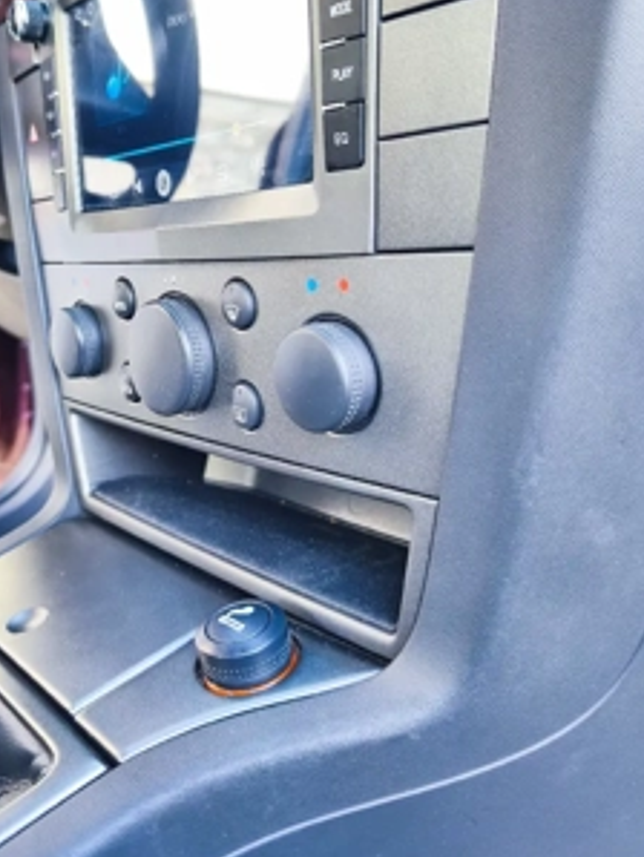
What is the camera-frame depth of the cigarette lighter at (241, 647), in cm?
24.4
